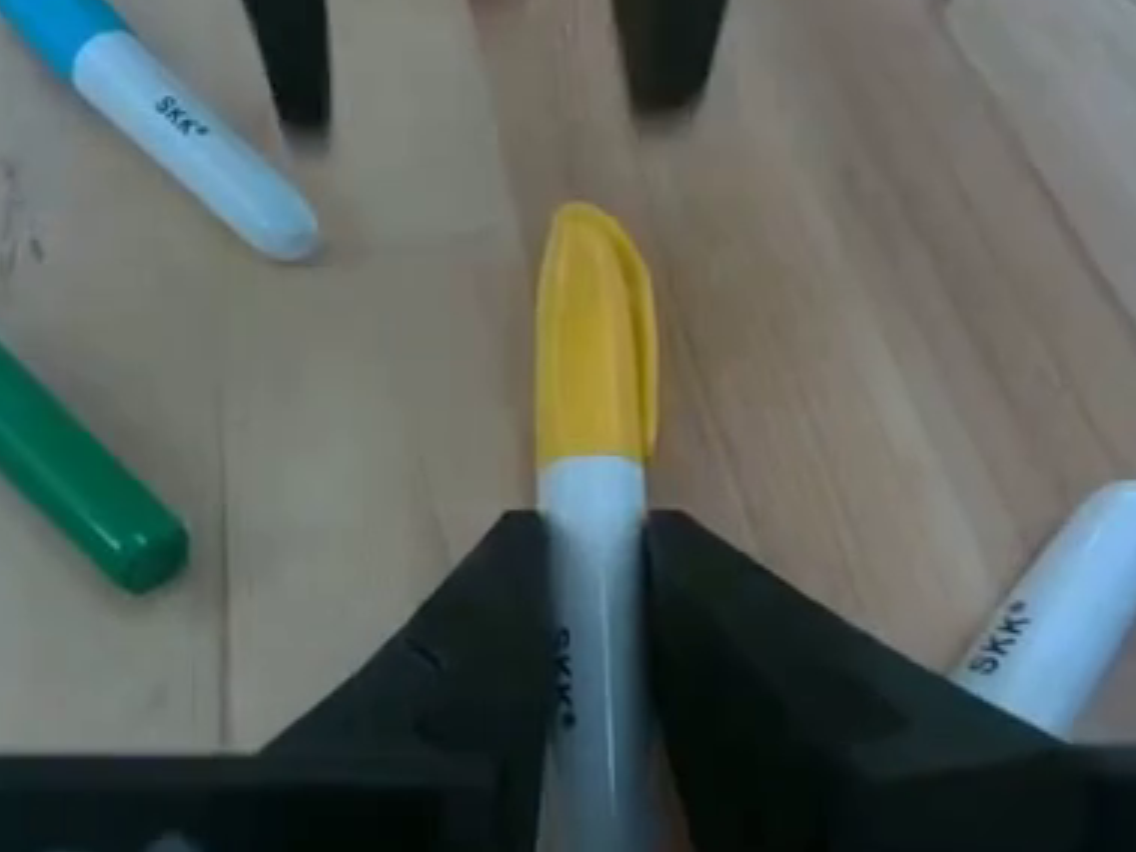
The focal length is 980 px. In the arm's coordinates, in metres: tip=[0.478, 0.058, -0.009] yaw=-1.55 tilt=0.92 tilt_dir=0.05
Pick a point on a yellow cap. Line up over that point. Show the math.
Yellow cap: at (594, 325)
Going straight down, the gripper lands at: (596, 545)
Error right in the picture: about 0.001 m
Error up in the picture: about 0.026 m
Picture right, in the arm's axes = (cos(yaw), sin(yaw)) = (cos(-1.55), sin(-1.55)) = (0.021, -1.000)
Picture up, in the arm's axes = (-sin(yaw), cos(yaw)) = (1.000, 0.021)
Move = error right * picture right + error up * picture up = 0.001 * (0.021, -1.000) + 0.026 * (1.000, 0.021) = (0.026, 0.000) m
New position = tip + move = (0.478, 0.058) + (0.026, 0.000) = (0.504, 0.058) m
Distance to move = sqrt(0.026^2 + 0.000^2) = 0.026 m
Lined up before moving (within 0.02 m)? 0.026 >= 0.02, so no
